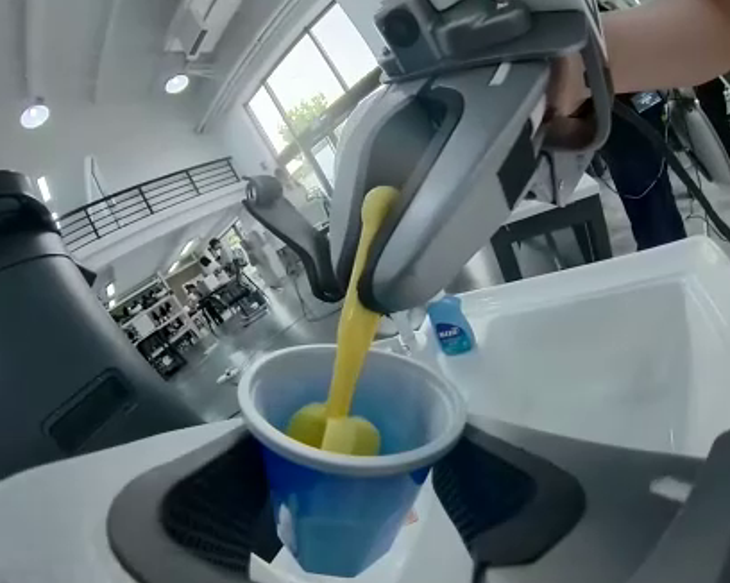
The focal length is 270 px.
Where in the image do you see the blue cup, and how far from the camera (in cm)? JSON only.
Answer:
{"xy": [348, 494], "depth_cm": 7.2}

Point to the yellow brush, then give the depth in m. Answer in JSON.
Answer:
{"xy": [355, 344], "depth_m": 0.098}

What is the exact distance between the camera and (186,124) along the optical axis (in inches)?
180.55

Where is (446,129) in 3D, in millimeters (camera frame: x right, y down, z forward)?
(29, -56, 84)

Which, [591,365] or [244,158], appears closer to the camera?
[591,365]

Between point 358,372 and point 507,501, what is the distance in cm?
7.0

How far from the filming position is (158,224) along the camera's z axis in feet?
14.403

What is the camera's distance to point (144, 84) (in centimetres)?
342.8

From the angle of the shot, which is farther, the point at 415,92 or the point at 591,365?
the point at 591,365

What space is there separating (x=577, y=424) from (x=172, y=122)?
6.967 metres

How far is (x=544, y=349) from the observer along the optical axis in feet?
1.036

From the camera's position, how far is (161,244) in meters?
4.579

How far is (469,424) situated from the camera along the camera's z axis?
8.9cm

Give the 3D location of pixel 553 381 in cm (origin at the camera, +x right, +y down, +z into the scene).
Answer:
(21.7, 10.4, 27.2)

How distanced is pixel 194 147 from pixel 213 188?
3.429 ft

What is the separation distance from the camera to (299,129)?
16.293 ft

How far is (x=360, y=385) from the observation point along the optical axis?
120 millimetres

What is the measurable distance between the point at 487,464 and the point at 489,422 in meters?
0.018

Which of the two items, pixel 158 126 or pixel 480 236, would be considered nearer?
pixel 480 236
